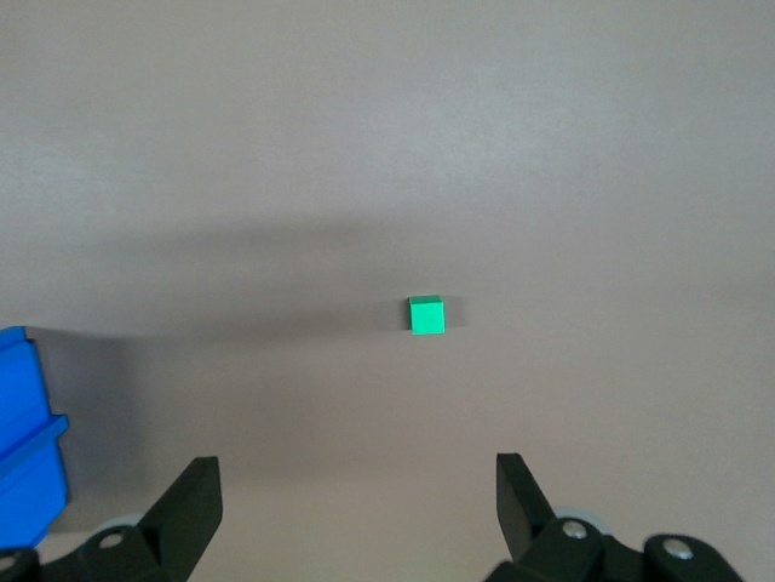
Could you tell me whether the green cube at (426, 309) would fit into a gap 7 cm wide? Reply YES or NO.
YES
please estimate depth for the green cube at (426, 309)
roughly 51.0 cm
